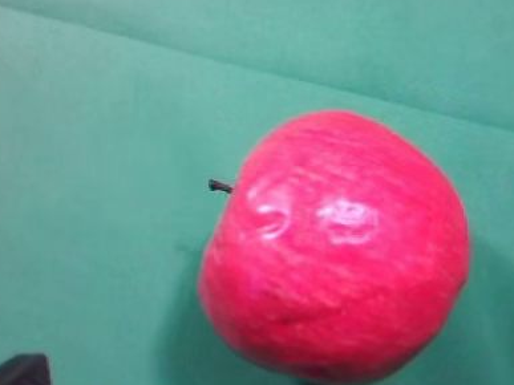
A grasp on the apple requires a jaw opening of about 64 mm.
